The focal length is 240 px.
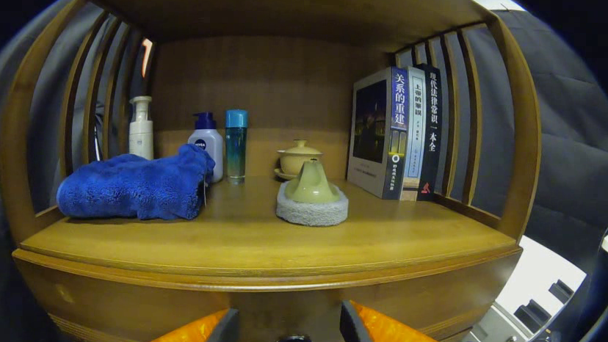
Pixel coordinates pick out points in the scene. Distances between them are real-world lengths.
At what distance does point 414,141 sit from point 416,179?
71mm

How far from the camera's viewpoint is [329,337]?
5.65 inches

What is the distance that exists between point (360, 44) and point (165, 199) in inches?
21.71

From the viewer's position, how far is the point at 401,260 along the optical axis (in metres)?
0.16

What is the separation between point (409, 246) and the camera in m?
0.19

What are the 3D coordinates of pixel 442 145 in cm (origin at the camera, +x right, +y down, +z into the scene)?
(23.4, -6.0, 36.2)

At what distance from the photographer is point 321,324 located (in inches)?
5.49

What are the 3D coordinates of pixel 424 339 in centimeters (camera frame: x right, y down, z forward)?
(5.9, 8.5, 7.4)

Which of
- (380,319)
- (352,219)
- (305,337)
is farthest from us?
(352,219)

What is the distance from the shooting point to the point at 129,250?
5.44 inches

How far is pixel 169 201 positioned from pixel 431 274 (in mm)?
237

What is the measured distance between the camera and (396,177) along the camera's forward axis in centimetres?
36.0

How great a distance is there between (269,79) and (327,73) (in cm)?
12.5

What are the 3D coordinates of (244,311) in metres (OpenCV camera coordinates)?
(-0.038, 0.103, 0.126)

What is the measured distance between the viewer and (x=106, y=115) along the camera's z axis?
0.26 metres

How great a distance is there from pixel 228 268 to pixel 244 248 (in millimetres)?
31

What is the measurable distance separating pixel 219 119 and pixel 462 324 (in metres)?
0.57

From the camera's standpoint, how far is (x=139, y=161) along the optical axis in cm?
27.8

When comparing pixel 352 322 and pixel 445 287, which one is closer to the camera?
pixel 352 322

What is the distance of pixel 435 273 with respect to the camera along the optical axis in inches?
6.00

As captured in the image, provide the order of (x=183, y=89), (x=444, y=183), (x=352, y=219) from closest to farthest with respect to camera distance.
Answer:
(x=352, y=219), (x=444, y=183), (x=183, y=89)

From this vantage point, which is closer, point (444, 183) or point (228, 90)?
point (444, 183)

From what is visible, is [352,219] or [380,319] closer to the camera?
[380,319]
